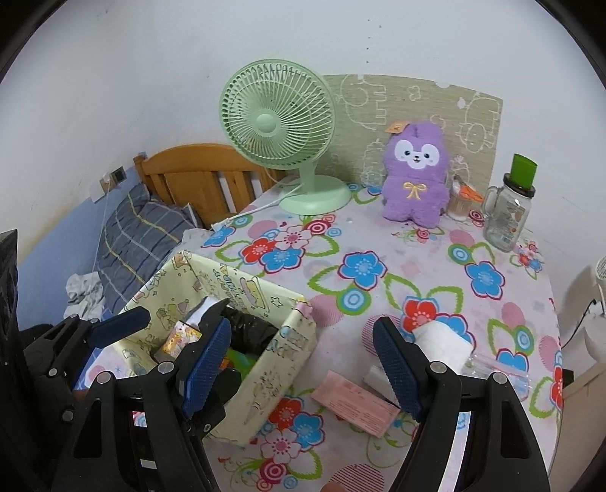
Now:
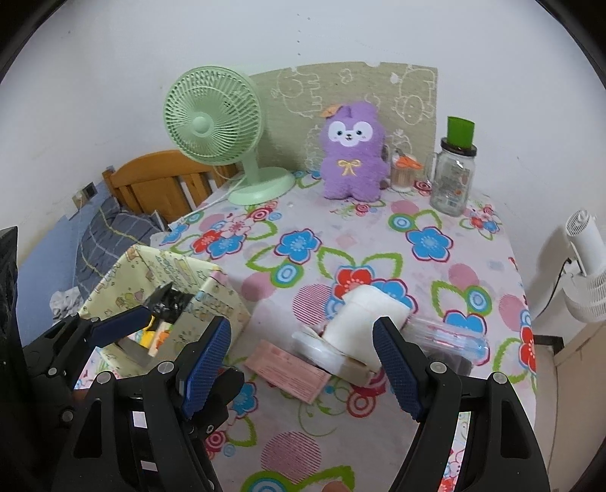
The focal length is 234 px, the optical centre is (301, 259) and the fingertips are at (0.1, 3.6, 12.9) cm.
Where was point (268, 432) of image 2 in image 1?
[335, 465]
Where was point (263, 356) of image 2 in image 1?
[333, 389]
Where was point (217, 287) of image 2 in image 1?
[301, 320]
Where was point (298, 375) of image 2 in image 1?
[369, 410]
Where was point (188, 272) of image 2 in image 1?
[257, 294]
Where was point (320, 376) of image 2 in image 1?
[390, 410]
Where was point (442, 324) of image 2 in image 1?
[495, 362]
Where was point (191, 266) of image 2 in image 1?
[263, 289]
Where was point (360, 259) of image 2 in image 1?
[425, 291]
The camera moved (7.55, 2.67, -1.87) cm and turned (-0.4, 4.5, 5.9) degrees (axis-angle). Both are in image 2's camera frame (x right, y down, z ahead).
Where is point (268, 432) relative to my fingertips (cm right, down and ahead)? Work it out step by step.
Same point in image 1: (335, 465)
Lens distortion: too large to triangulate
Depth ~ 19.0 cm
Right of the camera ~ -3.3 cm
Down from the camera ~ 17.8 cm
From the fingertips = (right, down, depth) - fingertips = (-3.3, 17.8, 19.0) - (0.1, 3.6, 12.9) = (-3.4, 14.2, 6.1) cm
Between the fingers? no
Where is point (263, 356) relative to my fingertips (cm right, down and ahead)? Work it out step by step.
Same point in image 1: (333, 389)
Lens distortion: too large to triangulate
Depth ~ 24.9 cm
Right of the camera ~ -4.4 cm
Down from the camera ~ 11.1 cm
From the fingertips = (right, down, depth) - fingertips = (-4.4, 11.1, 24.9) - (0.1, 3.6, 12.9) = (-4.5, 7.5, 12.0) cm
Between the fingers? no
